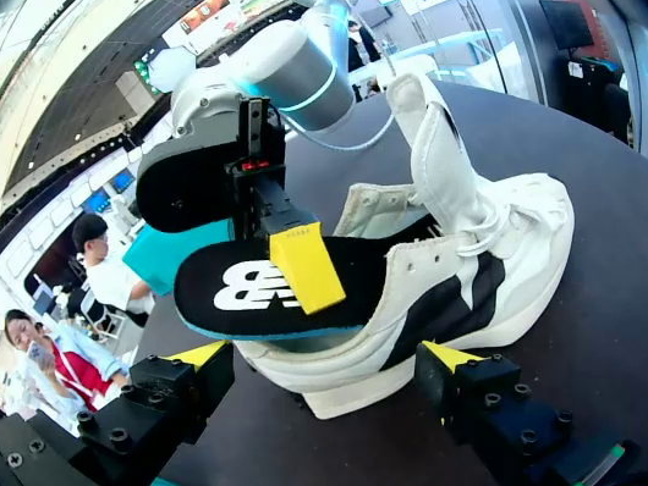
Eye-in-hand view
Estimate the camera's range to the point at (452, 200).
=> Maybe 10.8 centimetres.
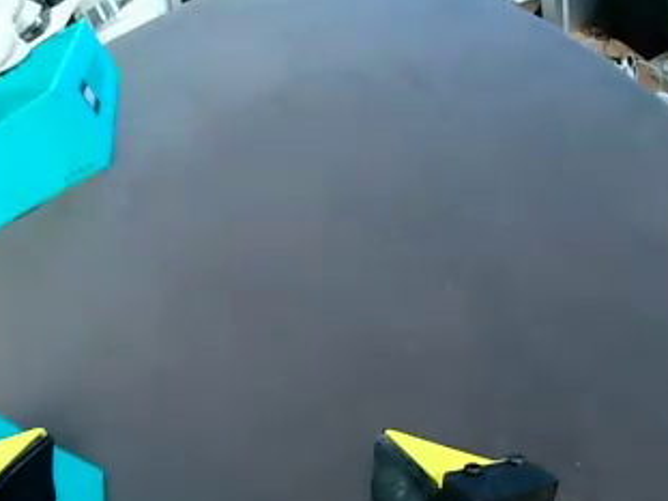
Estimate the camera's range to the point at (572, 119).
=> Maybe 41.1 centimetres.
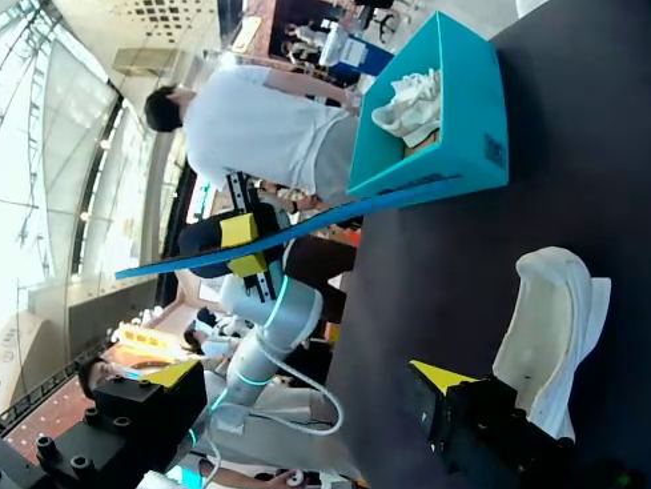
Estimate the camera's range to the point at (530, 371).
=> Maybe 22.3 centimetres.
